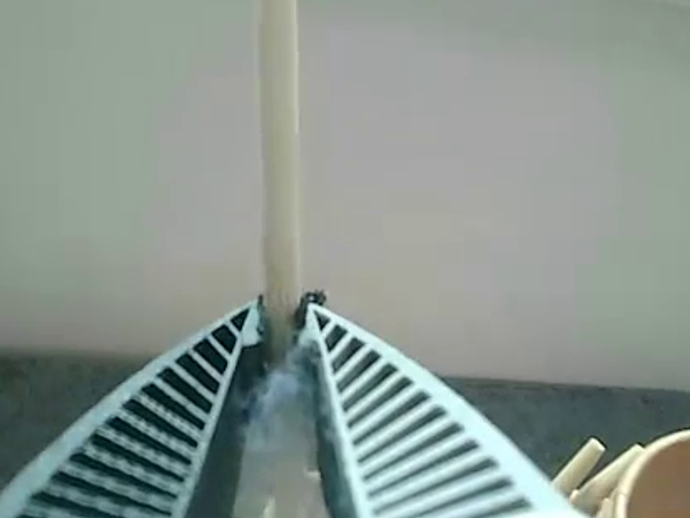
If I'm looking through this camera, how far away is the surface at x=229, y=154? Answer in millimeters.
310 mm

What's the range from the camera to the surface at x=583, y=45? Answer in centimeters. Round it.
29 cm

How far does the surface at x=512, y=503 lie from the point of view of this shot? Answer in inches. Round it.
3 in

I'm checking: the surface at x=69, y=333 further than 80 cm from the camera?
no

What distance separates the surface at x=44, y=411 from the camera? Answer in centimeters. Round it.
36 cm

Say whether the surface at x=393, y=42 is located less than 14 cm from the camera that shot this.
no

